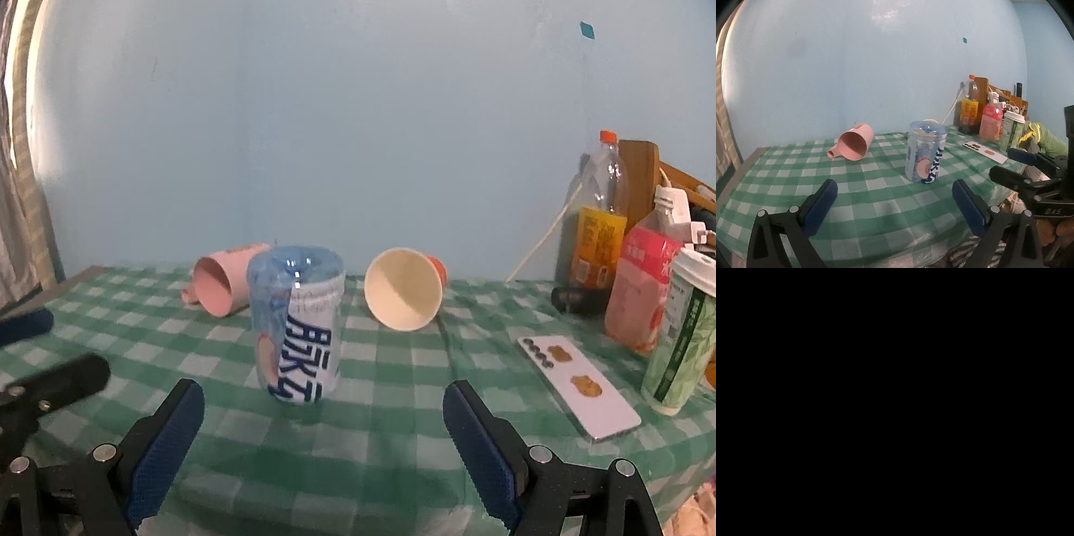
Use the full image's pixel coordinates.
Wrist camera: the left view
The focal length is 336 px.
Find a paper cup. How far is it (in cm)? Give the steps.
Pixel: (404, 297)
Edge pixels: (363, 289), (443, 289)
Apparent span = 443 - 363 = 80 px
True span ≈ 8.7 cm
Depth = focal length × true span / apparent span = 336 × 8.7 / 80 = 36.5 cm
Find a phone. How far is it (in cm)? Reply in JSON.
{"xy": [578, 386], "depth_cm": 23.1}
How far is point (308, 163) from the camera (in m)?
0.47
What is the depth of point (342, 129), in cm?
44.5
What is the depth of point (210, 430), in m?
0.21
